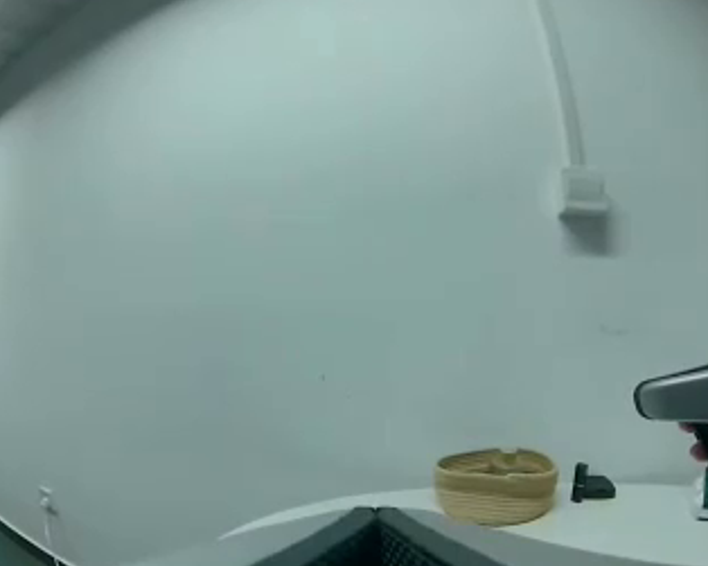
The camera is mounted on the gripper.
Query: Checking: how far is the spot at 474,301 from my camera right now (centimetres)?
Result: 64.3 centimeters
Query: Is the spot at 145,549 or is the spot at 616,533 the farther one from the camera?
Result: the spot at 145,549
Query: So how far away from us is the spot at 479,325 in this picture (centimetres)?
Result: 63.5 centimeters
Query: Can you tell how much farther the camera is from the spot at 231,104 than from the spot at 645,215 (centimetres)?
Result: 27.2 centimeters
